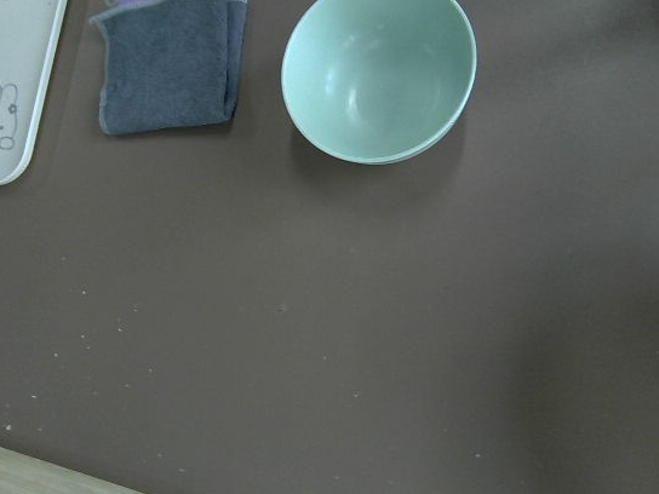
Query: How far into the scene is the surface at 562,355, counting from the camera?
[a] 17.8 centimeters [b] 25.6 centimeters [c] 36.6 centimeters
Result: [c]
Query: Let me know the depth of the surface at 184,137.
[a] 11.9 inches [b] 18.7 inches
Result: [b]
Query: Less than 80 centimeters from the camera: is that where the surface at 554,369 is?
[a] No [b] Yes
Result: [b]
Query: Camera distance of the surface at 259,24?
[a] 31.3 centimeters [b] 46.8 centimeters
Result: [b]
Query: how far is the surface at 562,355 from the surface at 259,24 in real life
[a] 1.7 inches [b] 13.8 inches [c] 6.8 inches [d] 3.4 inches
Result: [b]
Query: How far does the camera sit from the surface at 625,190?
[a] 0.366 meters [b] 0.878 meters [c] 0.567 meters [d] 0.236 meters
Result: [a]
